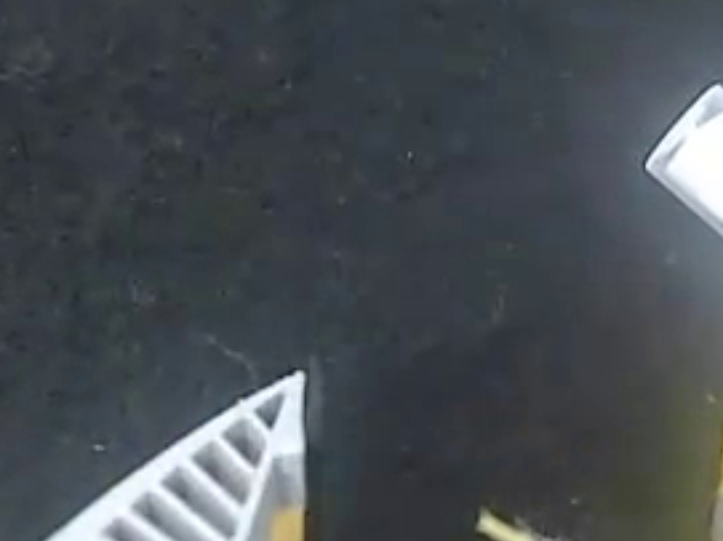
When the spot at pixel x=166, y=539 and the spot at pixel x=9, y=289 are compared by camera distance, the farther is the spot at pixel x=9, y=289.
The spot at pixel x=369, y=83 has a depth from the camera of 19.0 centimetres.
Relative to the camera, the spot at pixel x=334, y=67 sits at a depth of 19.0 centimetres.
The real-world distance between the spot at pixel x=334, y=67 and the spot at pixel x=166, y=539 is approximately 10.2 centimetres.
From the lens, the spot at pixel x=428, y=25 is about 19.6 centimetres away.
From where the picture was taken, the spot at pixel x=486, y=347 is about 17.7 centimetres away.
The depth of the spot at pixel x=350, y=83 is 18.9 centimetres.
